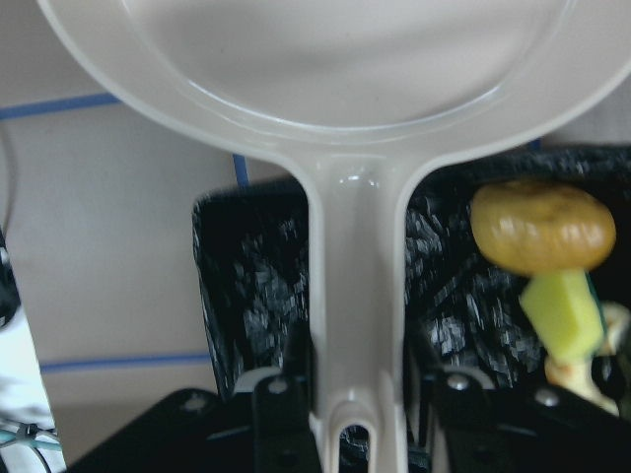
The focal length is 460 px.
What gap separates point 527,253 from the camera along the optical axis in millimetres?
311

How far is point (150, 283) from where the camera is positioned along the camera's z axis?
0.431 meters

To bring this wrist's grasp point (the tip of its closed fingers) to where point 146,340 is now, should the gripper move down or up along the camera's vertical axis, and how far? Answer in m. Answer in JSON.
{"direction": "down", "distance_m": 0.063}

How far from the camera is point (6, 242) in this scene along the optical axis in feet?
1.436

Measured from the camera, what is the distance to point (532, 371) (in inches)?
14.20

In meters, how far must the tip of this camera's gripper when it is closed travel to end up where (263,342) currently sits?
0.213

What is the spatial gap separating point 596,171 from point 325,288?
0.239 metres

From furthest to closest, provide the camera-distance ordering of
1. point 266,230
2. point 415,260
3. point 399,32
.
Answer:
point 415,260, point 266,230, point 399,32

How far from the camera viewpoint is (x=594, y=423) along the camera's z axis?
0.094 metres

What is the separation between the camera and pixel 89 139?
409 mm

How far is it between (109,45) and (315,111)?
8.3 cm

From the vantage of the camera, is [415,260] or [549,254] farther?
[415,260]

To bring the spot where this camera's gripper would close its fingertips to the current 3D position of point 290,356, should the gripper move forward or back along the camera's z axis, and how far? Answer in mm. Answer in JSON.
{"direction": "back", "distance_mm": 29}

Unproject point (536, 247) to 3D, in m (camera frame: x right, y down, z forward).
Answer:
(0.142, 0.008, 0.307)

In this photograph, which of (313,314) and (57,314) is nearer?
(313,314)

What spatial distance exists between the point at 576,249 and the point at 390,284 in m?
0.213

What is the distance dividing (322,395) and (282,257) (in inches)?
8.22

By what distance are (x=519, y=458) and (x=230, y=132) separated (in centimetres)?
12.9

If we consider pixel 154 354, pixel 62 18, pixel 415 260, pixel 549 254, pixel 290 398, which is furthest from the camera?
pixel 154 354

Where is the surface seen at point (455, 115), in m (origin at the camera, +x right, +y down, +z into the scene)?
(0.056, -0.051, 0.198)

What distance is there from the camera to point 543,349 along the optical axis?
357mm

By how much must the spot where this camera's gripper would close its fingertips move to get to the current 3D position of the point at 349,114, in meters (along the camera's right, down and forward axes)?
(0.000, -0.092, 0.043)

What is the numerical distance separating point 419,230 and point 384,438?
229 mm

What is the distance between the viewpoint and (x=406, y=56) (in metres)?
0.199

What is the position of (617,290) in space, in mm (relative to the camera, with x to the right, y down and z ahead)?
(215, 40, 336)

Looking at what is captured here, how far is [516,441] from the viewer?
0.289ft

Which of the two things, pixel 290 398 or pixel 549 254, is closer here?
pixel 290 398
